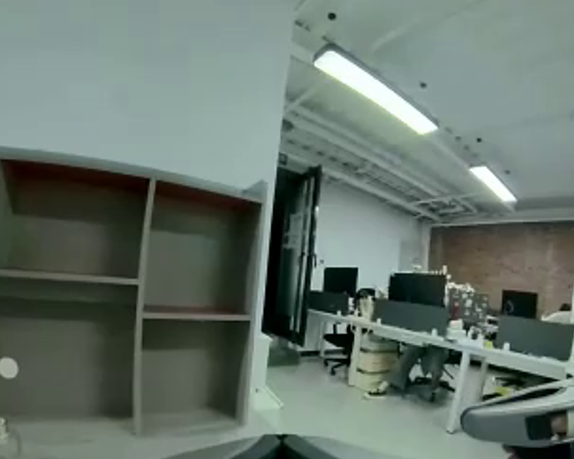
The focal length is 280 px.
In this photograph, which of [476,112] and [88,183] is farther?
[476,112]

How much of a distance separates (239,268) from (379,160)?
124.66 inches

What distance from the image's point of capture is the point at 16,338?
439mm

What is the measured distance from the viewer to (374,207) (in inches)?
178.74

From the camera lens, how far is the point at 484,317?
207.6 cm

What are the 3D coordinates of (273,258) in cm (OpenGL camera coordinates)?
(-18.4, -40.2, -394.7)

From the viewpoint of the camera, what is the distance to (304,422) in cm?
182.9

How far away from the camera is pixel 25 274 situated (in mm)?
393

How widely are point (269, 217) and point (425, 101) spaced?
247.2 cm

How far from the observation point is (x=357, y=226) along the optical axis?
169.64 inches

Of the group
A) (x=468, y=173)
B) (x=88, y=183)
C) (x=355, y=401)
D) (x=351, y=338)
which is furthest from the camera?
(x=468, y=173)

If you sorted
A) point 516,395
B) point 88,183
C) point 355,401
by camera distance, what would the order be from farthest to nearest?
point 355,401 > point 88,183 > point 516,395

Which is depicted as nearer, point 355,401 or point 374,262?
point 355,401

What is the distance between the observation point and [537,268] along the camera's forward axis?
3594 mm

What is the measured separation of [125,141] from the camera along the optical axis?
2.085 ft

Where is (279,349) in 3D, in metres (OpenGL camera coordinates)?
(-0.096, -1.569, -3.506)

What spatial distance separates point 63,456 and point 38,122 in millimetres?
704

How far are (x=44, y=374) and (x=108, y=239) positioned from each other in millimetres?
342

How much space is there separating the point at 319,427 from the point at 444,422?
44.02 inches

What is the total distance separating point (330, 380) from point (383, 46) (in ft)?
10.342

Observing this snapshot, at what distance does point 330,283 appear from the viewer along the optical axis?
3480mm

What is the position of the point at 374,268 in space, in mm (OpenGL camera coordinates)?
(1385, -587, -4418)

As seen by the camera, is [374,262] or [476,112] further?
[374,262]
